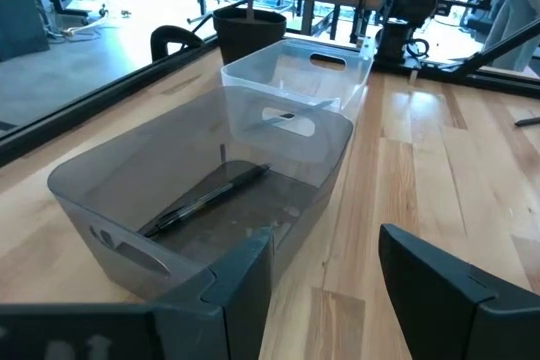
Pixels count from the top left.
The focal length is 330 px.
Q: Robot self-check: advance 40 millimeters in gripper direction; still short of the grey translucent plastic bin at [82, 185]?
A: yes
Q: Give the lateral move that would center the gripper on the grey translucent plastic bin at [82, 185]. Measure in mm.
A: left by 149 millimeters
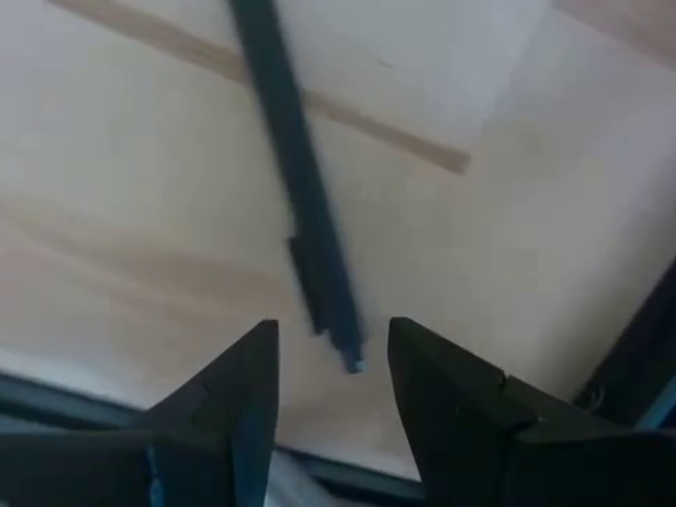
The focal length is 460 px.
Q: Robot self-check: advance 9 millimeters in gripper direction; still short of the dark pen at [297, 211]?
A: yes
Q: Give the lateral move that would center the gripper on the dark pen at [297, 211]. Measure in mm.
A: left by 9 millimeters
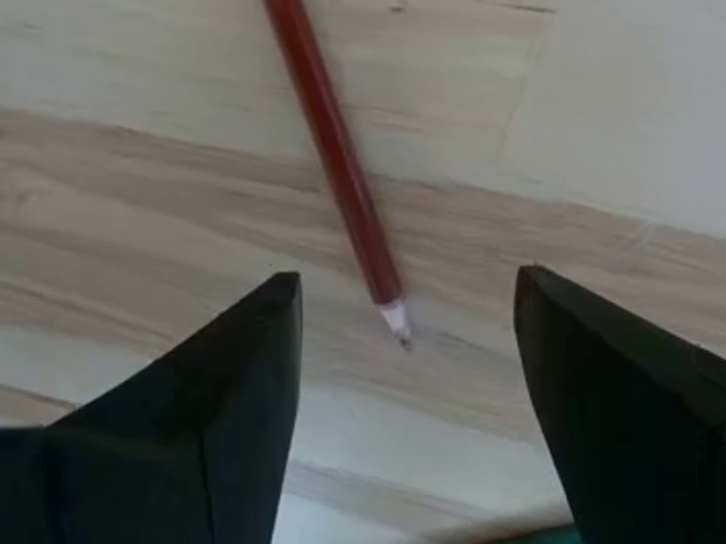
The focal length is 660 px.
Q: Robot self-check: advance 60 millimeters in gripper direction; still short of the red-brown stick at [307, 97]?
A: no
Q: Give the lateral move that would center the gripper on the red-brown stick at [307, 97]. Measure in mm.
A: left by 18 millimeters
